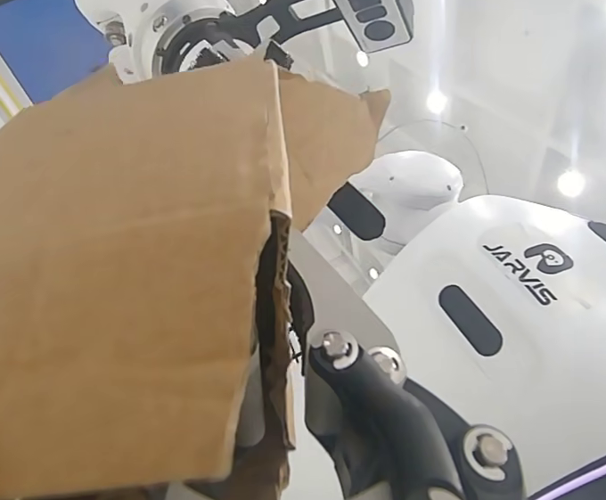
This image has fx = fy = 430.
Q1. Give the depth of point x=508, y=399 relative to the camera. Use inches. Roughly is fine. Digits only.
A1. 12

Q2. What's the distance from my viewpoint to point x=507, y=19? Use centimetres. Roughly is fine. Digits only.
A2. 424

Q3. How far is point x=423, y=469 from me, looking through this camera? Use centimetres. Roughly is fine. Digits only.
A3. 7

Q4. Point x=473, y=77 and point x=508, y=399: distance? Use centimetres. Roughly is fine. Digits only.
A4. 535

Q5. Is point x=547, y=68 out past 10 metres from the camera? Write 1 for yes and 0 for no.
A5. 0

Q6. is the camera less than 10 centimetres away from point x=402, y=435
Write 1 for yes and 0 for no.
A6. 1

